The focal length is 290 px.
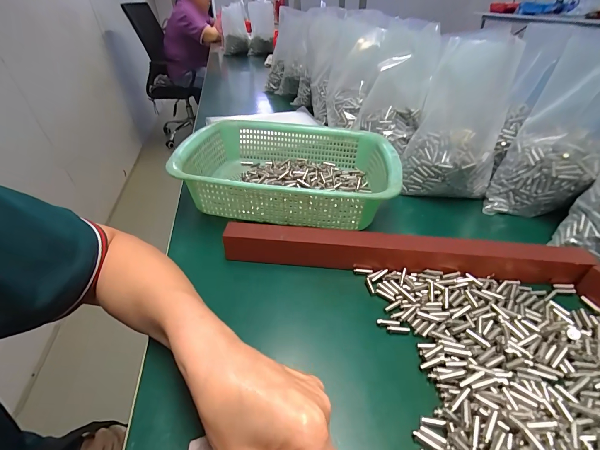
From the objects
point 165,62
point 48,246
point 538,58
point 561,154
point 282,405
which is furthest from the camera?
point 165,62

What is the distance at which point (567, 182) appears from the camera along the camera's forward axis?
0.374m

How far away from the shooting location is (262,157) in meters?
0.533

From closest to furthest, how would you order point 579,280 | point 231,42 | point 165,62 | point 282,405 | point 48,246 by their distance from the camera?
point 282,405 → point 48,246 → point 579,280 → point 231,42 → point 165,62

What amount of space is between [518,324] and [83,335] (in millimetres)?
555

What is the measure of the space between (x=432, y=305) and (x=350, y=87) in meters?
0.513

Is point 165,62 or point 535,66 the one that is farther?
point 165,62

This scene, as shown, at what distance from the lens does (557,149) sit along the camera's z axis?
38.5 centimetres

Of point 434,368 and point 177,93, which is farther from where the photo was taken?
point 177,93

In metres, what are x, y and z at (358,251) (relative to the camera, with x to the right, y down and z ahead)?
(0.064, 0.030, 0.323)

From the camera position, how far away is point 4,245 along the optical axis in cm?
19.5

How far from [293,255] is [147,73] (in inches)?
84.40

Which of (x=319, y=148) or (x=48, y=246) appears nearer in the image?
(x=48, y=246)

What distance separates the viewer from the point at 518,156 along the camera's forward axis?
0.412 metres

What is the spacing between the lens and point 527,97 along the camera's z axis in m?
0.445

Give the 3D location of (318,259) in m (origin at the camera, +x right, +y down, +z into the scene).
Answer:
(0.021, 0.040, 0.338)

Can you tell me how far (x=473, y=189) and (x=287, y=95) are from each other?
656 millimetres

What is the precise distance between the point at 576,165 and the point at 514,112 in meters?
0.132

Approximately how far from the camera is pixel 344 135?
496mm

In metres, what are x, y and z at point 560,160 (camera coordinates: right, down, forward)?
(0.333, -0.083, 0.375)

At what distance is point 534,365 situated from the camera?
249mm

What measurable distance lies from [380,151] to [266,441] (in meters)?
0.406

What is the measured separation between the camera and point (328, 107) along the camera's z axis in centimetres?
63.6
